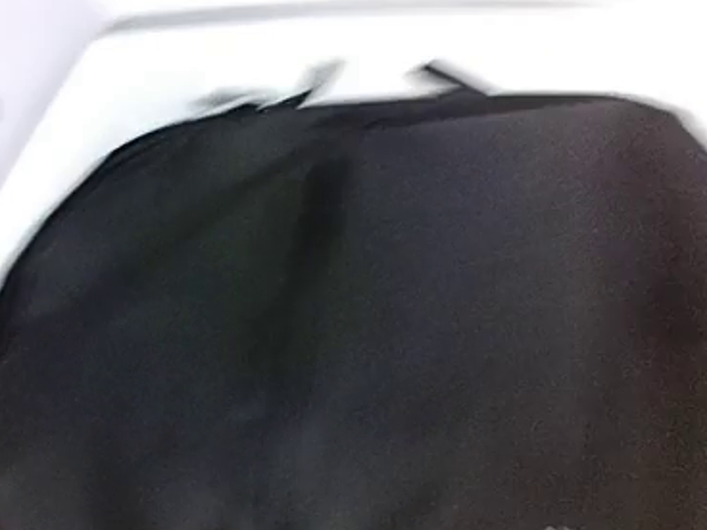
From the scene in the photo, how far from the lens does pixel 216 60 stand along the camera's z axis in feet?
1.963

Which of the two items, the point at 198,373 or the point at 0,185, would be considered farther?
the point at 0,185

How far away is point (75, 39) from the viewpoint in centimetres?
71.8

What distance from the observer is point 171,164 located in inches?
14.70

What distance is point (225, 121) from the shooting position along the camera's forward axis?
1.232 ft

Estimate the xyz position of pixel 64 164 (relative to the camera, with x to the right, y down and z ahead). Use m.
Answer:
(-0.293, -0.103, 0.624)

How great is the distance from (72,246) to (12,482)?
145 mm

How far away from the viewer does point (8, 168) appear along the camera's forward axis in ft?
2.206

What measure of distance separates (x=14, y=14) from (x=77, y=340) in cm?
49.6

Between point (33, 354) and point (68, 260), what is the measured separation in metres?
0.061

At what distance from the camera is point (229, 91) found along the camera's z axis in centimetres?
56.9

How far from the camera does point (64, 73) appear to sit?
0.714 metres

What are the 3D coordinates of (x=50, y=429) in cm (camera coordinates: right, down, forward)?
(-15.8, 8.9, 31.9)

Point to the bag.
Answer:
[383, 394]

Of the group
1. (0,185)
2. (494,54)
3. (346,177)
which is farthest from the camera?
(0,185)

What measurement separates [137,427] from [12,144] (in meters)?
0.514

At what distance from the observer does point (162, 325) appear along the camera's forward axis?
1.056 ft
